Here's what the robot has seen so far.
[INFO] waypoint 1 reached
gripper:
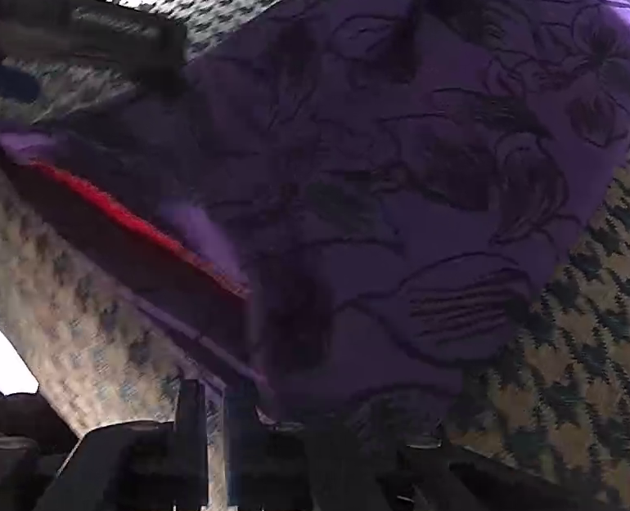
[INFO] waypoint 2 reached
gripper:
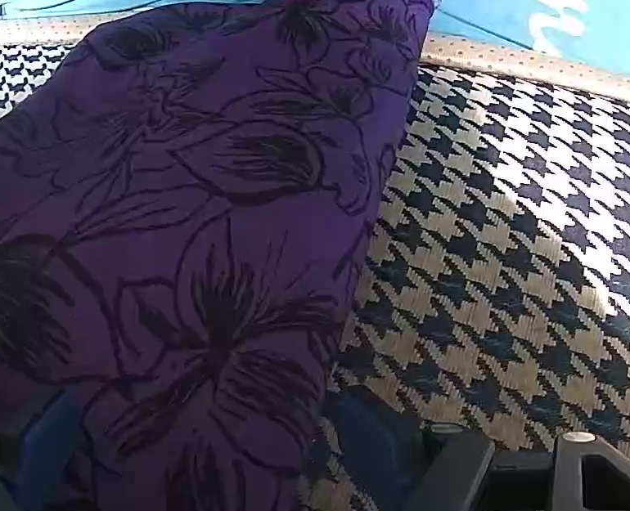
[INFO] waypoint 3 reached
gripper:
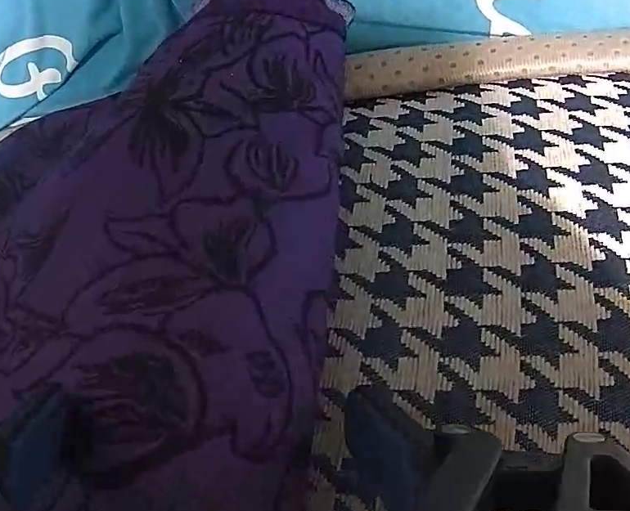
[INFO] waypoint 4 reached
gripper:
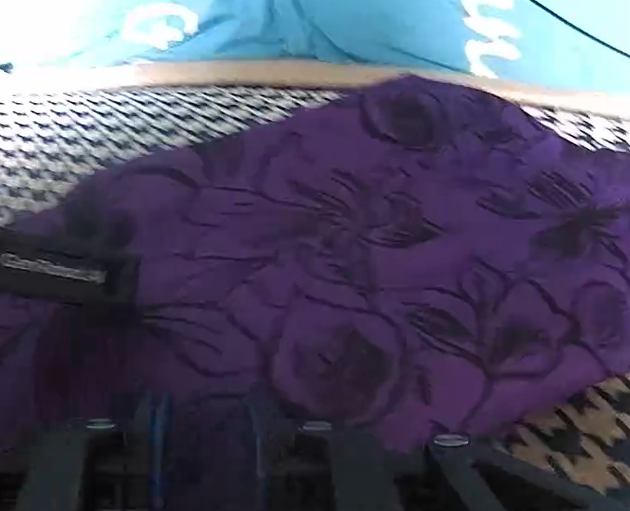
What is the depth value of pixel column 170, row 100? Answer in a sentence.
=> The distance from the camera to pixel column 170, row 100 is 18.2 in.
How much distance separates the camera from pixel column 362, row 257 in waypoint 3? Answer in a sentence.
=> The camera's distance to pixel column 362, row 257 in waypoint 3 comes out to 8.5 in.
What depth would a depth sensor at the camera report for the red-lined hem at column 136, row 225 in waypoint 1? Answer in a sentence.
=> From the lens, the red-lined hem at column 136, row 225 in waypoint 1 is about 9.4 in away.
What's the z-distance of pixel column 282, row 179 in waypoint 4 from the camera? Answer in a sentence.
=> Pixel column 282, row 179 in waypoint 4 lies at roughly 10.4 in from the camera.
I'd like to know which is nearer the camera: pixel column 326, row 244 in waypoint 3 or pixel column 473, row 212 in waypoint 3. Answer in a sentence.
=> Looking at pixel column 326, row 244 in waypoint 3 and pixel column 473, row 212 in waypoint 3, what sits nearer the lens is pixel column 326, row 244 in waypoint 3.
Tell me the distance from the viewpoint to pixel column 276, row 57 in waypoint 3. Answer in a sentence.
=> In camera coordinates, pixel column 276, row 57 in waypoint 3 has a depth of 8.8 in.
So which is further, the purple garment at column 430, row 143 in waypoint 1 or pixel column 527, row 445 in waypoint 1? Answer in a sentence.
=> Depth comparison of the purple garment at column 430, row 143 in waypoint 1 and pixel column 527, row 445 in waypoint 1: the farther is the purple garment at column 430, row 143 in waypoint 1.
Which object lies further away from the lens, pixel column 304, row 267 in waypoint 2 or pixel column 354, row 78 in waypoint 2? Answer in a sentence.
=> In terms of distance to the camera, between pixel column 304, row 267 in waypoint 2 and pixel column 354, row 78 in waypoint 2 the larger belongs to pixel column 354, row 78 in waypoint 2.
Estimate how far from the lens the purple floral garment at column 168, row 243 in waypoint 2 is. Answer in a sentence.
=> The distance from the camera to the purple floral garment at column 168, row 243 in waypoint 2 is 8.2 in.
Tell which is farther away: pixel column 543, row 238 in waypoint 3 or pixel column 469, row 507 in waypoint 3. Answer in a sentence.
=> Of pixel column 543, row 238 in waypoint 3 and pixel column 469, row 507 in waypoint 3, the one farther from the camera is pixel column 543, row 238 in waypoint 3.
